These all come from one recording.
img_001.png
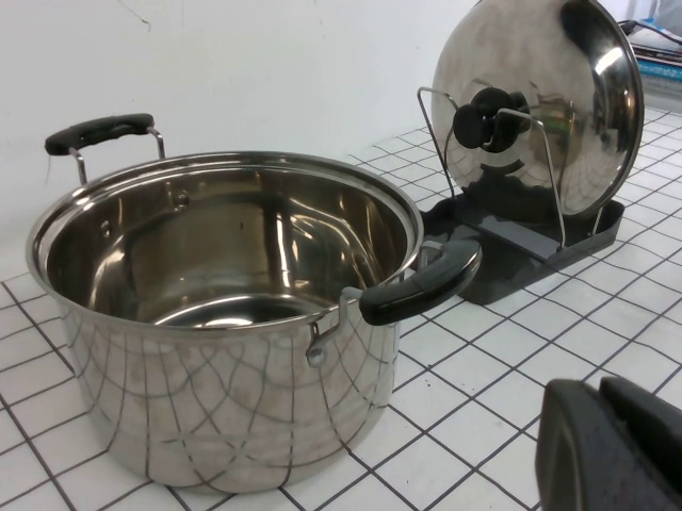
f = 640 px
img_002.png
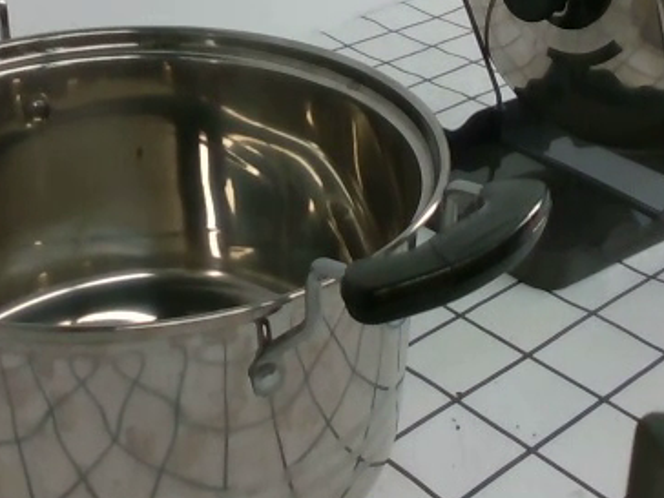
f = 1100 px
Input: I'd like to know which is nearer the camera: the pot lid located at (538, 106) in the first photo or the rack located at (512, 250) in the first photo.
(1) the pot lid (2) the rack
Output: (1) the pot lid
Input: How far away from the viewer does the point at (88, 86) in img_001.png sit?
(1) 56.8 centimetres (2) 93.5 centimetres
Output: (1) 56.8 centimetres
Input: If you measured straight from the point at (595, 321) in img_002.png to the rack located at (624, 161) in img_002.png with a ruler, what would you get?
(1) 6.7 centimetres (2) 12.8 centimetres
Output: (2) 12.8 centimetres
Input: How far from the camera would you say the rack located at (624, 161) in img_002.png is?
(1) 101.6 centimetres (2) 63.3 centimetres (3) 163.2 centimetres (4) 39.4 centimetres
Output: (2) 63.3 centimetres
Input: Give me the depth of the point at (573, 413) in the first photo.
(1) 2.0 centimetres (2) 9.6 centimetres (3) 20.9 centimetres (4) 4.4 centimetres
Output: (2) 9.6 centimetres
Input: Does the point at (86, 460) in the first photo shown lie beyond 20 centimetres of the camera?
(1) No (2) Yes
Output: (2) Yes
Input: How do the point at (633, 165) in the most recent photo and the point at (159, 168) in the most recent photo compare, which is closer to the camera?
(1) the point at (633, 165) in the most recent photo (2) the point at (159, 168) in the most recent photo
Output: (2) the point at (159, 168) in the most recent photo
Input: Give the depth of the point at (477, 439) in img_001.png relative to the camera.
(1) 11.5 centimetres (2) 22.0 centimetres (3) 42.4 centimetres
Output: (3) 42.4 centimetres
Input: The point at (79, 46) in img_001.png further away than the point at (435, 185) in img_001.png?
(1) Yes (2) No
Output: (2) No
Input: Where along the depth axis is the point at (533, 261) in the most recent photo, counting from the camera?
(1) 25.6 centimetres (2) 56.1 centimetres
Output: (2) 56.1 centimetres
